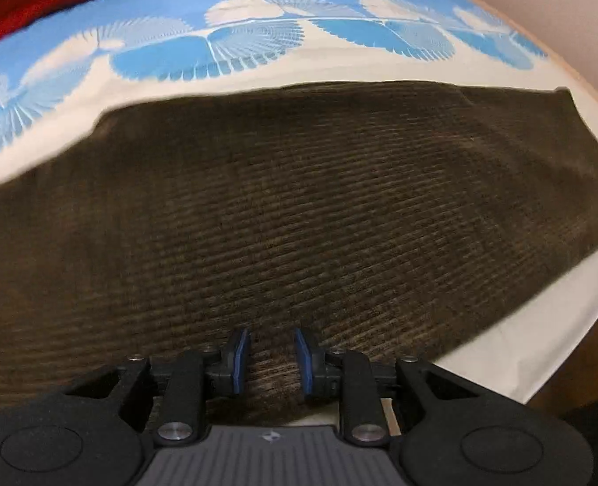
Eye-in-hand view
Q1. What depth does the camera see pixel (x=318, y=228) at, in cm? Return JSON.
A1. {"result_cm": 19.3}

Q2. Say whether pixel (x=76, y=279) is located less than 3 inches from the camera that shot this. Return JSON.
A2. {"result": false}

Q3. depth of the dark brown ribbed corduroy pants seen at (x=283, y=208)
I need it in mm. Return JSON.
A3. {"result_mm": 198}

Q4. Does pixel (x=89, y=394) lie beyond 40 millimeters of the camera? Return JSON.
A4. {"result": true}

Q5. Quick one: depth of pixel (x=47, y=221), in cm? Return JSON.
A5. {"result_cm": 18.1}

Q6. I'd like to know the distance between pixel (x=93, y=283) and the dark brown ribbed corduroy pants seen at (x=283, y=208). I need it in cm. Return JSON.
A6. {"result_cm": 12.4}

